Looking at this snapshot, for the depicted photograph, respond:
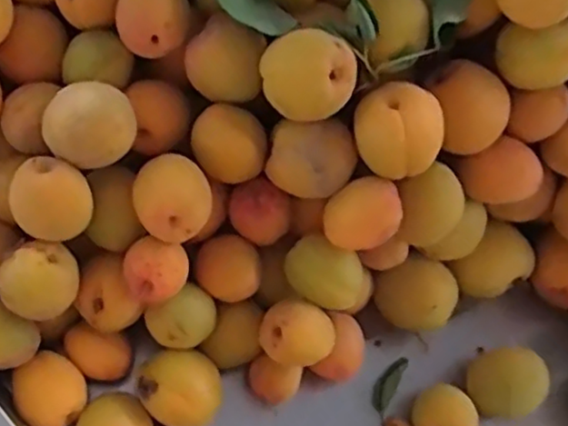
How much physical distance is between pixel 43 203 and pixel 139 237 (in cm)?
5.0

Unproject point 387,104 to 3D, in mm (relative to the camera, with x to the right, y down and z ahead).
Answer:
(44, -46, 312)

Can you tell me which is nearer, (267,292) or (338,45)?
(338,45)

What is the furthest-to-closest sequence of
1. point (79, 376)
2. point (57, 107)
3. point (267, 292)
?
point (267, 292), point (79, 376), point (57, 107)

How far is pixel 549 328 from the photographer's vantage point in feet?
1.451

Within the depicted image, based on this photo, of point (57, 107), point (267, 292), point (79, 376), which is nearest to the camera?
point (57, 107)

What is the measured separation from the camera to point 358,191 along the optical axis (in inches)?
12.75

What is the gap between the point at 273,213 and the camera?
0.332 metres

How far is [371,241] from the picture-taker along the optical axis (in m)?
0.328

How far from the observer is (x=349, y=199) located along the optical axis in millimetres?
324

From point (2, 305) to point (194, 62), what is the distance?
15.0 centimetres

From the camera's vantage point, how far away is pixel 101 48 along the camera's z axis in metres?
0.317

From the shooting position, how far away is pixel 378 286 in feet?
1.246

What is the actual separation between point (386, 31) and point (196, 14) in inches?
3.50

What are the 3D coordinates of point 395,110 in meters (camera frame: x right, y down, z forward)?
(0.047, -0.044, 0.310)

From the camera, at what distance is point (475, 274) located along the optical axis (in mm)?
389

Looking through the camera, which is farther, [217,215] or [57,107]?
[217,215]

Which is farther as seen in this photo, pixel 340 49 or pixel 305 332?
pixel 305 332

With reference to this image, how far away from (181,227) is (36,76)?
107mm

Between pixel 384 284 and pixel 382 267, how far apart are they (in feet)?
0.042

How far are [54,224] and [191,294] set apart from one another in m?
0.077

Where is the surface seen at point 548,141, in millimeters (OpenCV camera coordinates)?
(133, -34, 373)

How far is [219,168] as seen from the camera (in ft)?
1.042
